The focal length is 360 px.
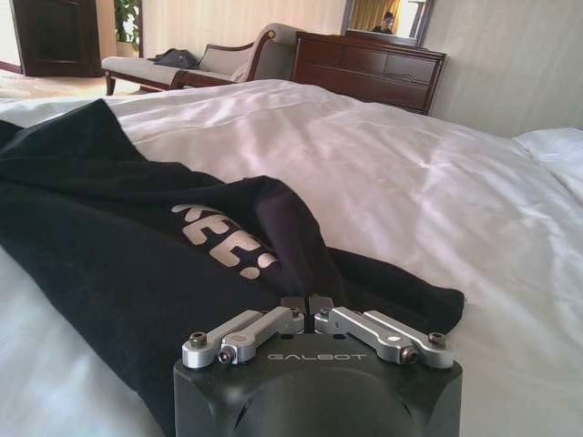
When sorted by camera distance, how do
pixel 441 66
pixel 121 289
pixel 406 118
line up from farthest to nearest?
pixel 441 66 > pixel 406 118 > pixel 121 289

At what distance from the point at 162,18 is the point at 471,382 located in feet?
14.734

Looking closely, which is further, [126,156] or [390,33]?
[390,33]

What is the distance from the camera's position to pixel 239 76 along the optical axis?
294.8 cm

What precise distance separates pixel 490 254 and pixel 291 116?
563 mm

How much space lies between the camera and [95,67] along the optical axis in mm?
4410

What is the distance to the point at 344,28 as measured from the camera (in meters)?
3.045

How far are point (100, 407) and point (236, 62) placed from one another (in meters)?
3.725

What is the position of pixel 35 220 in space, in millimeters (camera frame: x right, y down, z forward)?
(-200, 0, 281)

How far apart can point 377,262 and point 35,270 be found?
0.265 m

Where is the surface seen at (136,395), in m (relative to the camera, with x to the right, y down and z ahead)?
(-0.080, 0.093, 0.187)

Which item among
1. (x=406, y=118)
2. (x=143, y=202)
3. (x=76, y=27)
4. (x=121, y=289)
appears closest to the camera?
(x=121, y=289)

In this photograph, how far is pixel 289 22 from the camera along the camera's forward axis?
128.70 inches

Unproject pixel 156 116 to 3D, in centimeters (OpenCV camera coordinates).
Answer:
(-24.6, -19.8, 66.8)

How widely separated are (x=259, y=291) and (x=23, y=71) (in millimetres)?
4912

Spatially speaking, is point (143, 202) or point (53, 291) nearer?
point (53, 291)

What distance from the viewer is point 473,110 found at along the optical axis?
9.510 feet

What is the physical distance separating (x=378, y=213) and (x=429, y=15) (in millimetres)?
3029

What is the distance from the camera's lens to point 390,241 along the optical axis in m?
0.378

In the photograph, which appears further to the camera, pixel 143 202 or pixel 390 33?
pixel 390 33

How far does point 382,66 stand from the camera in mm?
2650

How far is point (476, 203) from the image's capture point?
50.0cm

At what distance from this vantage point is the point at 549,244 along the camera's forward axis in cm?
41.4
